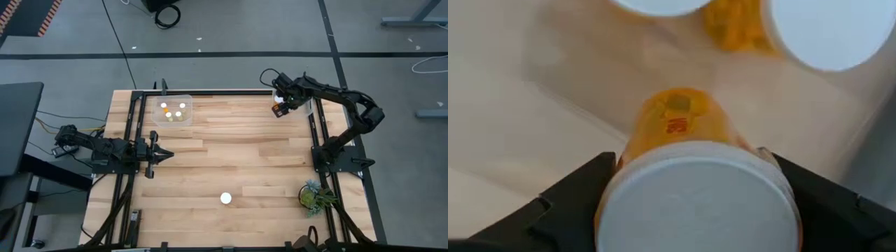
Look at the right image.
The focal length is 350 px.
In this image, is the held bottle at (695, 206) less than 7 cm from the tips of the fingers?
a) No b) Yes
b
